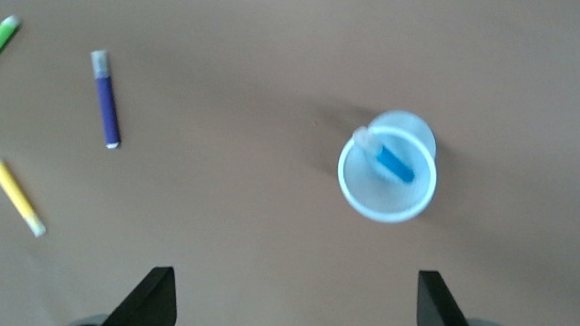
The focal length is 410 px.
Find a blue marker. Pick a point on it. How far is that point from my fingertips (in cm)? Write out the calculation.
Where the fingertips would meet: pixel (300, 279), depth ≈ 16.4 cm
Blue marker: pixel (101, 66), depth ≈ 54.7 cm
Ahead = object depth − fingertip depth = 54.7 − 16.4 = 38.3 cm
Right of the fingertips ≈ -29.1 cm
Down from the fingertips ≈ -14.4 cm
Straight-line distance = √(ahead² + right² + down²) = √(38.3² + (-29.1)² + (-14.4)²) = 50.2 cm
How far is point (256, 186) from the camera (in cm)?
53.0
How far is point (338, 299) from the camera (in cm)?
53.3
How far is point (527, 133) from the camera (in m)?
0.42
